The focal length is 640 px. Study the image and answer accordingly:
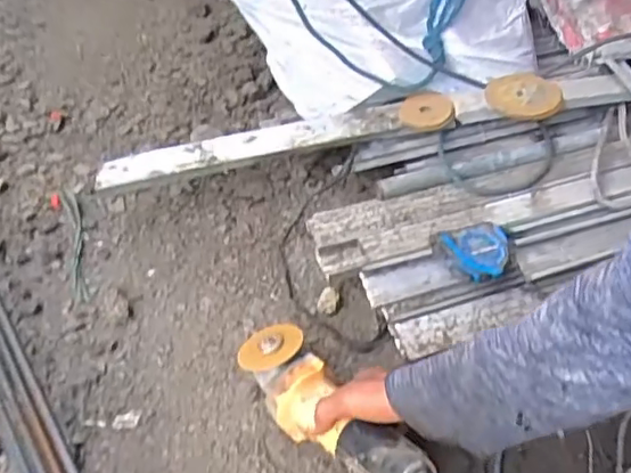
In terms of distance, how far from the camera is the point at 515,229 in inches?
30.90

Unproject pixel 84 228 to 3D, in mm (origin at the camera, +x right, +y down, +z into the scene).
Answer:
(-316, -15, 933)

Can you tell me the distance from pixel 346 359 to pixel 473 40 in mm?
472

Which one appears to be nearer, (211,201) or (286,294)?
(286,294)

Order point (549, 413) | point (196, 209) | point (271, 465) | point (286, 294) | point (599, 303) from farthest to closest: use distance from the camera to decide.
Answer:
point (196, 209) → point (286, 294) → point (271, 465) → point (549, 413) → point (599, 303)

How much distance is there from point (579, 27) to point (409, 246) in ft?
1.84

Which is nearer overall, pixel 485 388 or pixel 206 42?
pixel 485 388

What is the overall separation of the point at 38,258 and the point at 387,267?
18.71 inches

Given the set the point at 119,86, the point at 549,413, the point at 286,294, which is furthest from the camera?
the point at 119,86

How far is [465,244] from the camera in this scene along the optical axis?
0.74 meters

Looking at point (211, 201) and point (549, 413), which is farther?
point (211, 201)

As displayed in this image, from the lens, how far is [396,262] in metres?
0.77

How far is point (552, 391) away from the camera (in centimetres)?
48.0

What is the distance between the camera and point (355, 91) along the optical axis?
0.89 meters

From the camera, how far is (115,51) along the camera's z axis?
3.910 feet

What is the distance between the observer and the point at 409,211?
2.739ft

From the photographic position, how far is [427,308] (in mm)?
755

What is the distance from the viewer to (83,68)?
116.0 cm

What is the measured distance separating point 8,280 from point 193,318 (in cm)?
24.8

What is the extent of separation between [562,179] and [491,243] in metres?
0.20

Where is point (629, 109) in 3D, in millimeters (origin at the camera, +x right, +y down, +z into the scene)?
(478, -192, 915)

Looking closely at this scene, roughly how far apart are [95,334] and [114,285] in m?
0.07

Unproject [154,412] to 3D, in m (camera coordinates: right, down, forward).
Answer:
(-0.174, 0.190, 0.754)
